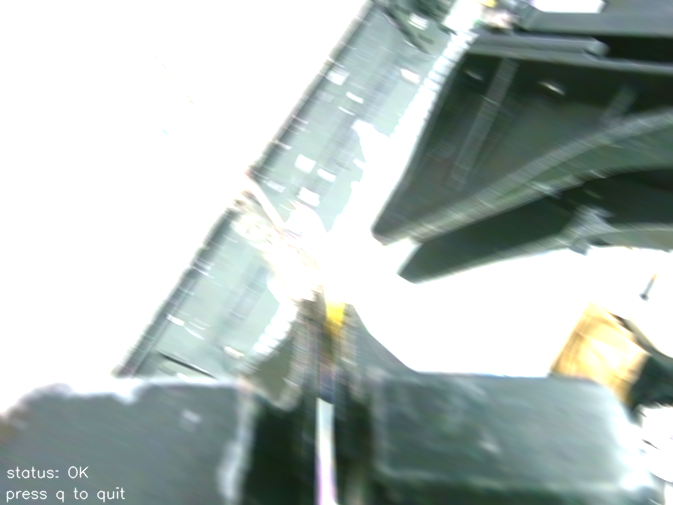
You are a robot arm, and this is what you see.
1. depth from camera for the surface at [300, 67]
0.395 m
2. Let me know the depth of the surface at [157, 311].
0.377 m
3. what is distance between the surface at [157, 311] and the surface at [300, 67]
0.266 m
